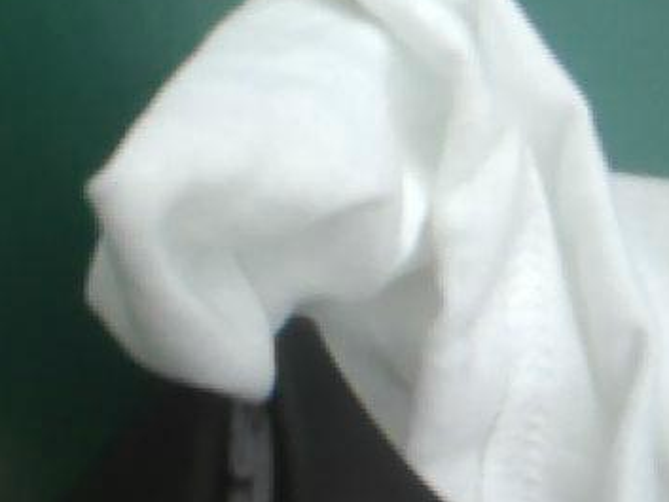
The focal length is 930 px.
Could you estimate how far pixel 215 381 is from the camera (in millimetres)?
100

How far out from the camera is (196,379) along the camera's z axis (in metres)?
0.099

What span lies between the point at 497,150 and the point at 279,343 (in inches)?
1.81

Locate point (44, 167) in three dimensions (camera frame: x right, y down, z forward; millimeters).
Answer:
(-44, -12, 138)

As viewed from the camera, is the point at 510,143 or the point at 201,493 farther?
the point at 510,143

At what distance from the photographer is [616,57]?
0.479ft

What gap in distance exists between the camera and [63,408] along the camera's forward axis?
14.2 centimetres

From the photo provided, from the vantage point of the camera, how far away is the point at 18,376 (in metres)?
0.140

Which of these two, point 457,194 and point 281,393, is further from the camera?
point 457,194

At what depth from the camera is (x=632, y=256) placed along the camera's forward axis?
0.473 feet

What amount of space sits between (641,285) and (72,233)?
83mm

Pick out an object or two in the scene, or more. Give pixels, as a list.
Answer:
- T-shirt [406, 207]

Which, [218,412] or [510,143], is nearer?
[218,412]

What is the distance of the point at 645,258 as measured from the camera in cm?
14.5

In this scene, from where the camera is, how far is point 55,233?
0.139 m

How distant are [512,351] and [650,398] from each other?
2.1 centimetres

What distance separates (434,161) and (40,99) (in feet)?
0.196

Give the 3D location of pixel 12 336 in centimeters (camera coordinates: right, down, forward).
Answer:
(-4.8, 1.3, 14.0)
